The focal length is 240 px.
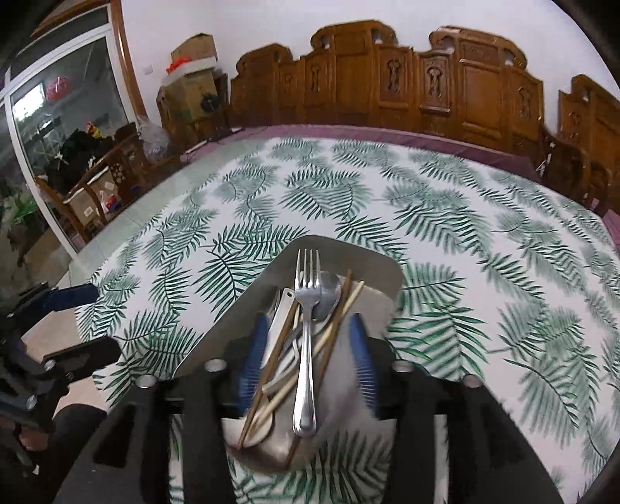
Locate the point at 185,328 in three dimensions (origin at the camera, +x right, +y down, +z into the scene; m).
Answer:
(-0.149, 0.080, 0.254)

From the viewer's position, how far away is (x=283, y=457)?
5.75 inches

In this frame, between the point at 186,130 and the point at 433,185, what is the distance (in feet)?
5.773

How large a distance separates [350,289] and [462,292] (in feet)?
0.429

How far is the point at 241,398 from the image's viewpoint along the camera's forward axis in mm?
61

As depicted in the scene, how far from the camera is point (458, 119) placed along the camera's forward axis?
828 millimetres

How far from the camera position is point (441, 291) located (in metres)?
0.236

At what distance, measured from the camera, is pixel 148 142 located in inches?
52.49

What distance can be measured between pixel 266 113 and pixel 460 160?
143.2 centimetres

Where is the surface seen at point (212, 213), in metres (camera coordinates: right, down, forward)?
(-0.190, -0.096, 0.442)

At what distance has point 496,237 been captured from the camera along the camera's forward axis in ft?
0.900

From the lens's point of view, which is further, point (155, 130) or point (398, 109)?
point (155, 130)

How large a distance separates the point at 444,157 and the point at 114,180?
1338 mm

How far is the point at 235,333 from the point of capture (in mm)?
211

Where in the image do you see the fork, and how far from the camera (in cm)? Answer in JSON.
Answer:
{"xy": [307, 341], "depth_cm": 20.6}

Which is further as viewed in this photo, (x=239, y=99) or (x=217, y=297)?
(x=239, y=99)

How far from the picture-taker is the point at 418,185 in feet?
1.312

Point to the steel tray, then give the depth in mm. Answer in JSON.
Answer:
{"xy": [384, 271], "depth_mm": 225}

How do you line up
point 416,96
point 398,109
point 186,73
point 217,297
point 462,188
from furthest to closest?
point 186,73, point 398,109, point 416,96, point 462,188, point 217,297
